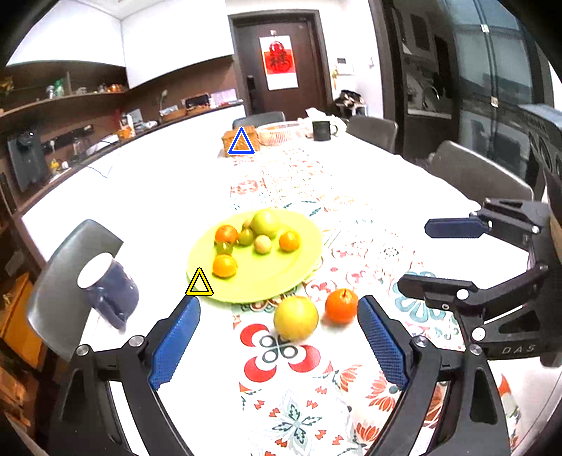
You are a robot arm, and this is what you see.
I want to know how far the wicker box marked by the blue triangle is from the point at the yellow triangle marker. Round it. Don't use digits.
Seventy-six centimetres

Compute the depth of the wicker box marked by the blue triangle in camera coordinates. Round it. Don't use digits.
Eighty-seven centimetres

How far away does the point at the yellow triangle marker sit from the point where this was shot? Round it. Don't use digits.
Twenty-nine centimetres

